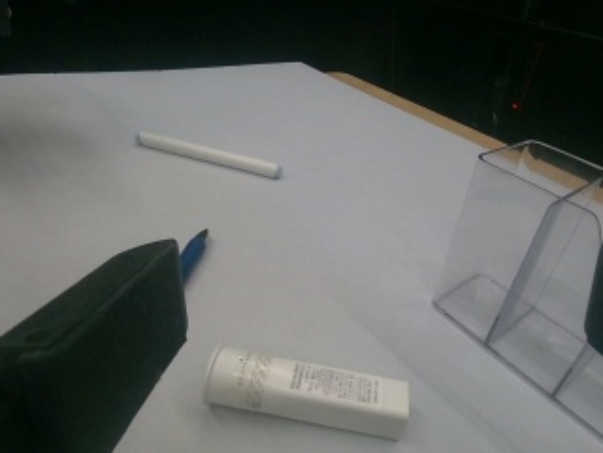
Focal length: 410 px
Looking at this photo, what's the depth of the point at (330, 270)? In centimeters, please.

Roughly 27.4 centimeters from the viewpoint.

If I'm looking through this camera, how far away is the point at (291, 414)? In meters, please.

0.178 meters from the camera.

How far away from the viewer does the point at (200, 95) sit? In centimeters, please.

54.7 centimeters from the camera.

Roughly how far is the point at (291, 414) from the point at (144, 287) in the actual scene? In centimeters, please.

Straight line: 12.8 centimeters.

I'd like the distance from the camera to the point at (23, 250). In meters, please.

About 0.270 meters.

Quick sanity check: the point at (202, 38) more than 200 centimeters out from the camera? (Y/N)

N

